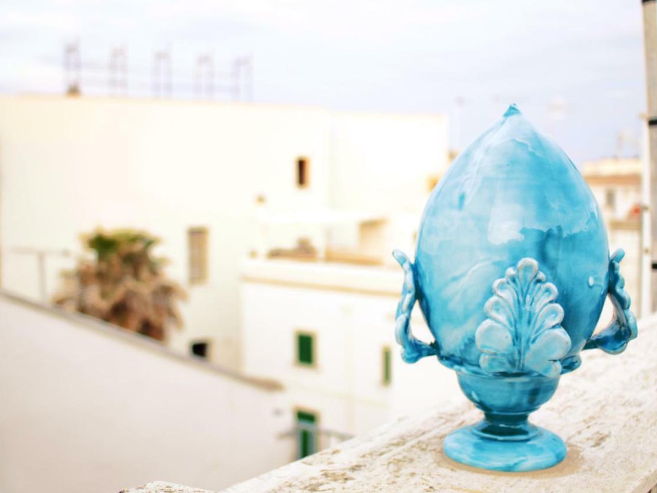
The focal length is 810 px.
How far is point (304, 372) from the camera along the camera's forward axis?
19501 mm

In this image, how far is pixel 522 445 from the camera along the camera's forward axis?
2.89m

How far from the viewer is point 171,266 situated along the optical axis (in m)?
25.3

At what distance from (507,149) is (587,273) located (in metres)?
0.50

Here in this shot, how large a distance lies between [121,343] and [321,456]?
10.8 meters

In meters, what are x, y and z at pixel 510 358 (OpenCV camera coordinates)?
(0.60, 0.37, 2.66)

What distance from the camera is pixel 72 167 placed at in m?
24.4

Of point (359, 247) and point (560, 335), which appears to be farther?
point (359, 247)

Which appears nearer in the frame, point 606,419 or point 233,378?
point 606,419

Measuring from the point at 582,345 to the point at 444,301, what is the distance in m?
0.54

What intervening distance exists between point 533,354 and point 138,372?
11.7 metres

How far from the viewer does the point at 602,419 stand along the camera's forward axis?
347 centimetres

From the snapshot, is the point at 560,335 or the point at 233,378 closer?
the point at 560,335

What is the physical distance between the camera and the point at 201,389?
47.7ft

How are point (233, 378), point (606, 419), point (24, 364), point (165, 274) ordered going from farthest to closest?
1. point (165, 274)
2. point (233, 378)
3. point (24, 364)
4. point (606, 419)

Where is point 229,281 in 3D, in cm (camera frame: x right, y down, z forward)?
(-321, 114, 2648)

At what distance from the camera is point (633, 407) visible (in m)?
3.61

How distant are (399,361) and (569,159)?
737 cm

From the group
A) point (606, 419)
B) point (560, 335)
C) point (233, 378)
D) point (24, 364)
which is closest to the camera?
point (560, 335)

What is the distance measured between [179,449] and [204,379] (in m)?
1.30

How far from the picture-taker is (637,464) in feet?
9.20

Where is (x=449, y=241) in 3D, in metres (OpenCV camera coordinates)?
(0.41, -0.02, 2.74)

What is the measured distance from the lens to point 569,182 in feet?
9.09
